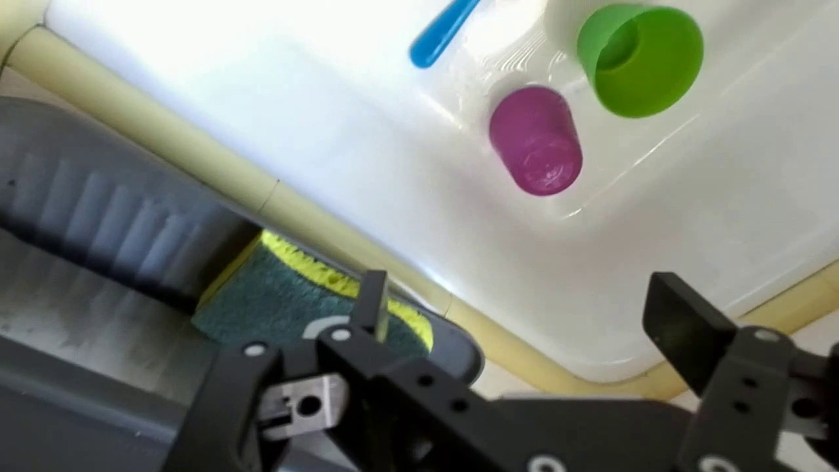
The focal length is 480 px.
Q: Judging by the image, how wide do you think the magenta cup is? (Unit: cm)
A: 6.5 cm
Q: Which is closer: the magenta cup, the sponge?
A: The sponge
